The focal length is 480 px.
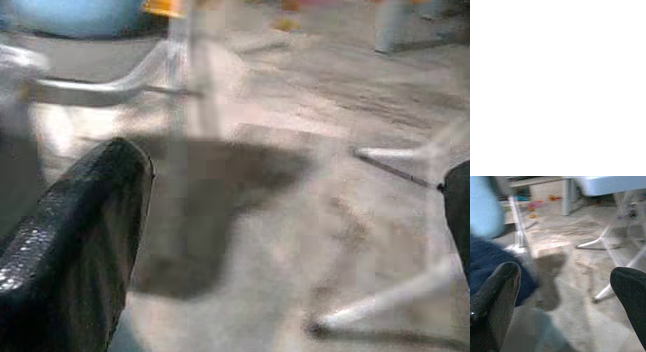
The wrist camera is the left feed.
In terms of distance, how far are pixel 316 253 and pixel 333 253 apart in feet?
0.12

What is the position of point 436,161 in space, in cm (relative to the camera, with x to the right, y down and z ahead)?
(46.6, -3.4, 106.6)

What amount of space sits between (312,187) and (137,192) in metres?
1.11

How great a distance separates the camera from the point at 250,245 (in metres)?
1.05

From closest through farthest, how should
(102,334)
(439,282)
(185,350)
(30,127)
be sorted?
(102,334) < (30,127) < (439,282) < (185,350)

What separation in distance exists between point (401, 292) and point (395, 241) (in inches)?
9.49

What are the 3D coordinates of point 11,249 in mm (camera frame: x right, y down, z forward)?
(-29, 10, 63)

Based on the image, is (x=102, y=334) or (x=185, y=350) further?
(x=185, y=350)

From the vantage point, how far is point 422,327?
88.7cm

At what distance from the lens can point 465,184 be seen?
9.3 centimetres

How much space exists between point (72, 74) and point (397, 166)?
2.741ft

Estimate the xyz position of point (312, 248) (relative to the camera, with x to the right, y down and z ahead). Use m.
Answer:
(0.171, 0.160, 1.038)

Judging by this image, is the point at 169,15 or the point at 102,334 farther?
the point at 169,15

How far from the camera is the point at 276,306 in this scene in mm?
935

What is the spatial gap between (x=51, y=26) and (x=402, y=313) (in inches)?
35.01

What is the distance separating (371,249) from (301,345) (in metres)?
0.28

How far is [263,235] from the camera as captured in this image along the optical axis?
107.2 centimetres

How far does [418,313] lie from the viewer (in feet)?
2.98

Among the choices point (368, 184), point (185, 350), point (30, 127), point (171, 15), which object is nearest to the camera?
point (30, 127)

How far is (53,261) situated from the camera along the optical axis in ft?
0.21

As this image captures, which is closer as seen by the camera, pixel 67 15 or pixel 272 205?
pixel 67 15

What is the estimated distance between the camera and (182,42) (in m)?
0.94

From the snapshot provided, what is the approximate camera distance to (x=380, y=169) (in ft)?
4.03
